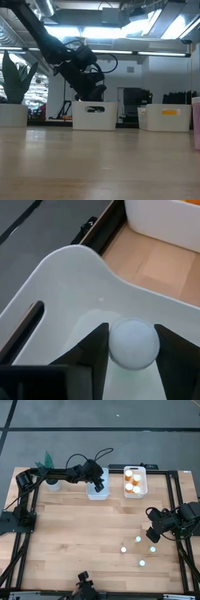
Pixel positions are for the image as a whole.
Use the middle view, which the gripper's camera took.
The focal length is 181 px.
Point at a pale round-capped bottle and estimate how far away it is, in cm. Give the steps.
Location: (132, 343)
Endpoints: (132, 318), (136, 370)
Apparent size = √((136 - 132)² + (370 - 318)²) = 52 px
True size ≈ 2.5 cm
Distance = focal length × true size / apparent size = 181 × 2.5 / 52 = 8.7 cm
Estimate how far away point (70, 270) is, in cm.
12.8
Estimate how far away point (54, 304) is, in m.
0.13
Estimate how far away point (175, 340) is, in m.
0.08
